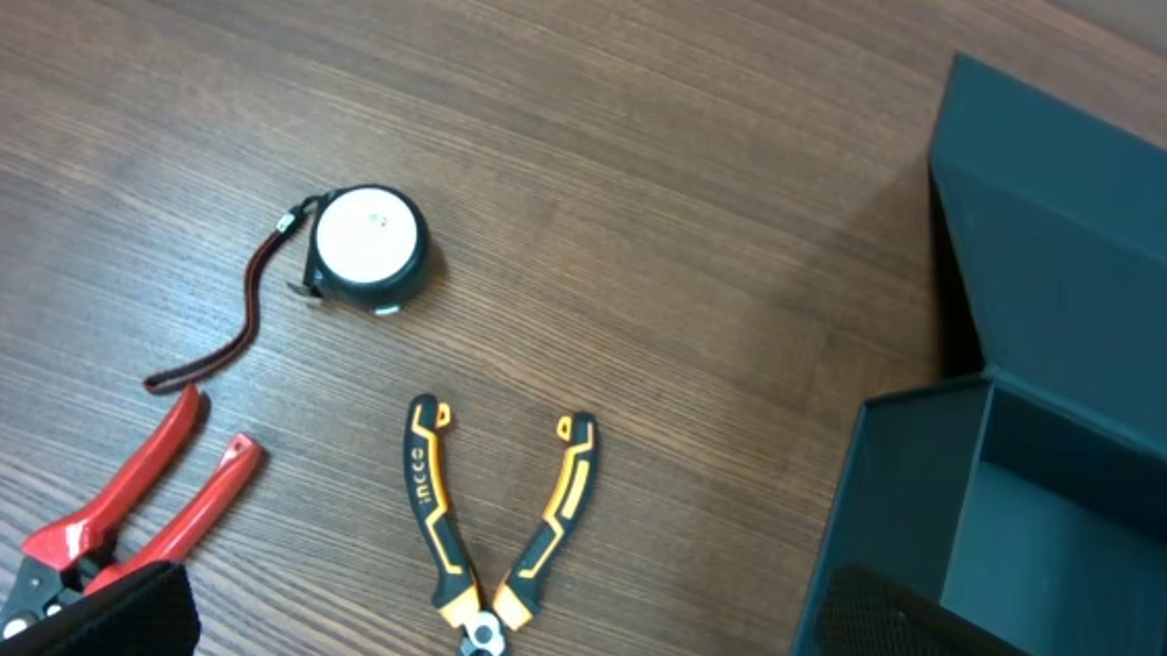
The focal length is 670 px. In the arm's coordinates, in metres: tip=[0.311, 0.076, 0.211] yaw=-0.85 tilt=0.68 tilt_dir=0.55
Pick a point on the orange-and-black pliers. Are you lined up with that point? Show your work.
Orange-and-black pliers: at (458, 603)
Going straight down, the gripper lands at: (447, 533)
Gap right in the image ≈ 0.006 m
Gap up in the image ≈ -0.029 m
Image right, in the arm's axes = (cos(yaw), sin(yaw)) = (cos(-0.85), sin(-0.85)) = (0.660, -0.751)
Image up, in the arm's axes = (-sin(yaw), cos(yaw)) = (0.751, 0.660)
Move = gap right · image right + gap up · image up = 0.006 · (0.660, -0.751) + (-0.029) · (0.751, 0.660) = (-0.018, -0.024) m
New position = tip + move = (0.311, 0.076) + (-0.018, -0.024) = (0.293, 0.052) m
Length of the move = √((-0.018)² + (-0.024)²) = 0.030 m
Lined up (within 0.02 m)? 0.030 ≥ 0.02, so no
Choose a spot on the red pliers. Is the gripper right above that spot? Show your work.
Red pliers: at (69, 570)
Going straight down, the gripper lands at: (447, 533)
Gap right in the image ≈ -0.158 m
Gap up in the image ≈ -0.016 m
Image right, in the arm's axes = (cos(yaw), sin(yaw)) = (cos(-0.85), sin(-0.85)) = (0.660, -0.751)
Image up, in the arm's axes = (-sin(yaw), cos(yaw)) = (0.751, 0.660)
Move = gap right · image right + gap up · image up = -0.158 · (0.660, -0.751) + (-0.016) · (0.751, 0.660) = (-0.116, 0.108) m
New position = tip + move = (0.311, 0.076) + (-0.116, 0.108) = (0.195, 0.184) m
Length of the move = √((-0.116)² + 0.108²) = 0.158 m
Lined up (within 0.02 m)? 0.158 ≥ 0.02, so no
